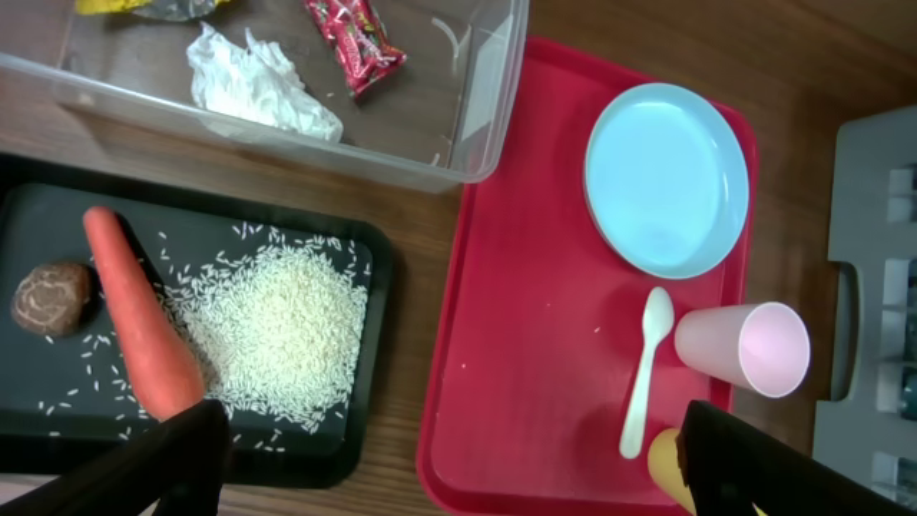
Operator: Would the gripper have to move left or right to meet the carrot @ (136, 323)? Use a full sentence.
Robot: To center on the carrot @ (136, 323), the arm must translate left.
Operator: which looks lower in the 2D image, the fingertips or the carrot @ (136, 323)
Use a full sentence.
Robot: The fingertips are lower in the 2D image.
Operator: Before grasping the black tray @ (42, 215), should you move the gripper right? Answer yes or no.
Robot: No.
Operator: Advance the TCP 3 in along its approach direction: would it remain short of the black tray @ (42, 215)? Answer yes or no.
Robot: Yes.
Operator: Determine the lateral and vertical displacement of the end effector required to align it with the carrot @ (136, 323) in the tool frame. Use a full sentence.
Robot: The gripper should go 8.1 in to the left and 3.7 in down.
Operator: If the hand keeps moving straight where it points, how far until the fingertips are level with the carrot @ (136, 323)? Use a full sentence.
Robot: Depth-wise, along the approach, the carrot @ (136, 323) lies in front of the fingers by 6.9 in.
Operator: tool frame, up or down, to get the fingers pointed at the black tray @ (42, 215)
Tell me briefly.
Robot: You'd move down.
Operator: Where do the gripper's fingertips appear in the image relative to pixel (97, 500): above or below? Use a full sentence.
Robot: The gripper's fingertips appear above pixel (97, 500) in the image.
